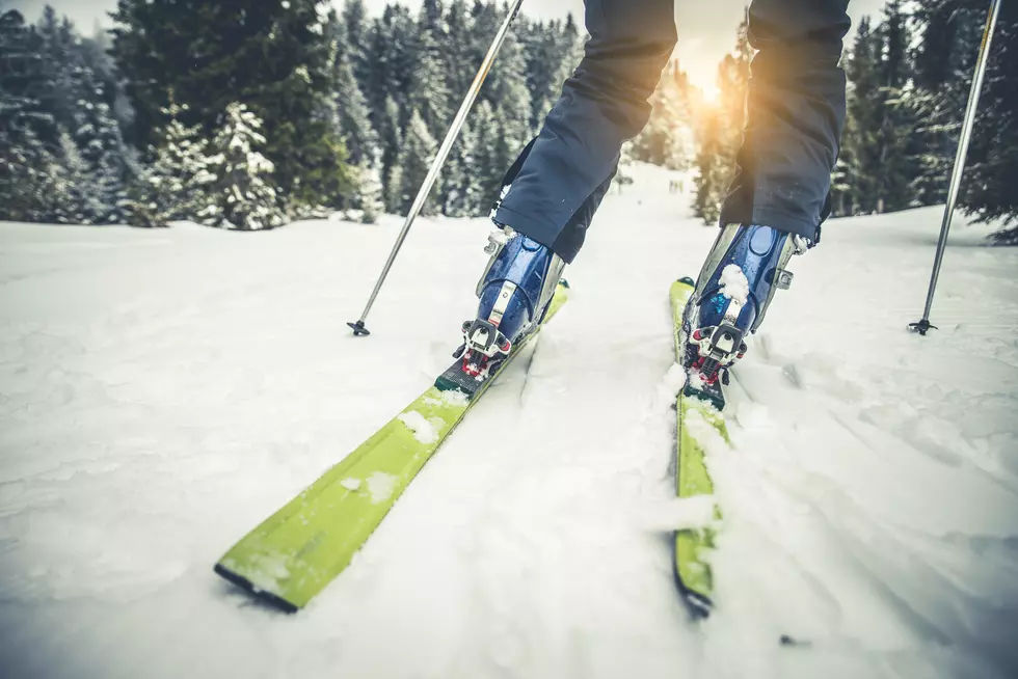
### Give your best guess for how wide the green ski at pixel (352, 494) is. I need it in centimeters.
12.2

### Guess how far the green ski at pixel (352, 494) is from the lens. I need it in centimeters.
90.4

